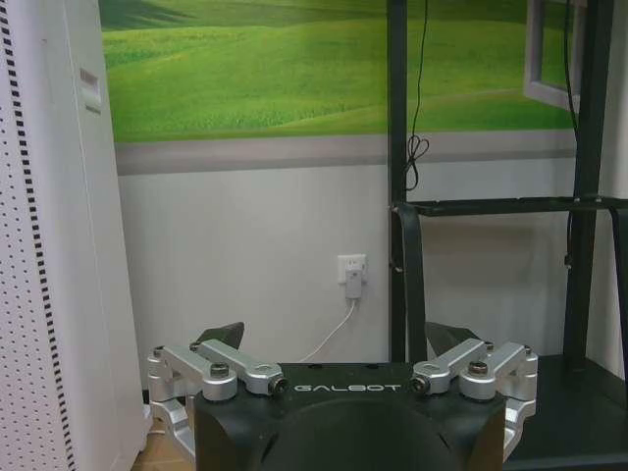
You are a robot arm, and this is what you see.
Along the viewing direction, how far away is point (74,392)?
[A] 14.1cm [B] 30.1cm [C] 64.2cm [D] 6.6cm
C
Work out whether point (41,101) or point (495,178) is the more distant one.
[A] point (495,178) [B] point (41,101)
A
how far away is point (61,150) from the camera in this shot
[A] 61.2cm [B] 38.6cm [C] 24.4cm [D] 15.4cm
A
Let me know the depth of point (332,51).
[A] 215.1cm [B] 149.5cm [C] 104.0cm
C
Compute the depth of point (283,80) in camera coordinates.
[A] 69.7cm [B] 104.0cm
B
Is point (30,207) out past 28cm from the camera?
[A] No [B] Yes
B
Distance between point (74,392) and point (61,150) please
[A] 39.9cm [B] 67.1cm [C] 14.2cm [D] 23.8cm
A
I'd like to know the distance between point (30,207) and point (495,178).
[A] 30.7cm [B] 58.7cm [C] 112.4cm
C
